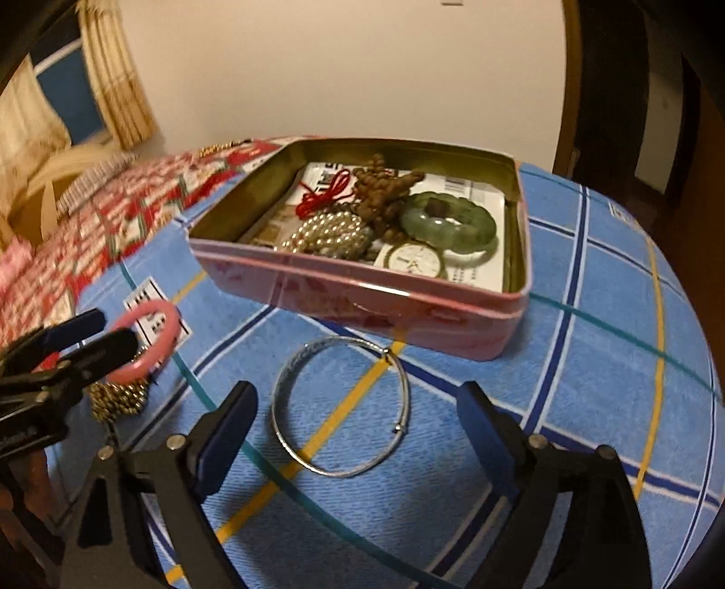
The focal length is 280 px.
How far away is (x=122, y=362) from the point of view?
14.2cm

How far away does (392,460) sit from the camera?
102 millimetres

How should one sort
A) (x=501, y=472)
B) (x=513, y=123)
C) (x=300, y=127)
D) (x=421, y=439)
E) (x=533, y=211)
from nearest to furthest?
(x=501, y=472), (x=421, y=439), (x=533, y=211), (x=513, y=123), (x=300, y=127)

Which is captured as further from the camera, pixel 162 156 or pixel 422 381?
pixel 162 156

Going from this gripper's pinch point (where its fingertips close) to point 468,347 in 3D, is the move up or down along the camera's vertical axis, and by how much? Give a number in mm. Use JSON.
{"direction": "up", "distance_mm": 19}

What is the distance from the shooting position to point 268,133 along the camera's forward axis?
144.9 cm

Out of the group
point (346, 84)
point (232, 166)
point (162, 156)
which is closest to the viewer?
point (232, 166)

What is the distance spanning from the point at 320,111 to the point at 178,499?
157.8cm

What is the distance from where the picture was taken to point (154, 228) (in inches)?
10.92

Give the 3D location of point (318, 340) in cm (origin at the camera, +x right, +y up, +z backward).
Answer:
(-1.9, -1.6, -14.7)

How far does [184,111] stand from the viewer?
4.717 ft

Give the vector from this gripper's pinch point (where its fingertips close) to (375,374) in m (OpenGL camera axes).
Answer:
(0.009, 0.006, -0.001)

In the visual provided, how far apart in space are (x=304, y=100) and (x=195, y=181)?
4.007 ft

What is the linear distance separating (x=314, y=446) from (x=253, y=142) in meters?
0.602

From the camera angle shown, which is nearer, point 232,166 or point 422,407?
point 422,407

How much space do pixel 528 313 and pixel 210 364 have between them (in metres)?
0.184

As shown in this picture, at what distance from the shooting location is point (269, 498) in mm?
96

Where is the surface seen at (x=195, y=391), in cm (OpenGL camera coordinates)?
(-9.0, -4.7, -13.4)

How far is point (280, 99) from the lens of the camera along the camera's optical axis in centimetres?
120.3

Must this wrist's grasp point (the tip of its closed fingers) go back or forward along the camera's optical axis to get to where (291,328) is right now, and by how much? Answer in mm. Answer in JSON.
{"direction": "forward", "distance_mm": 26}

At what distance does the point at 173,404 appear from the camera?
0.130m

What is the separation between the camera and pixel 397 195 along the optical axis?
0.523 ft

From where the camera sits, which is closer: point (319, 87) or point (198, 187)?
point (198, 187)

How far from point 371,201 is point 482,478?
17.7cm

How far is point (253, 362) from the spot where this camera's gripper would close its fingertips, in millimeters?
58

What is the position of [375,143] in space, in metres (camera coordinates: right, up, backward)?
(0.018, 0.140, -0.204)

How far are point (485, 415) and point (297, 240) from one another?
14.4 cm
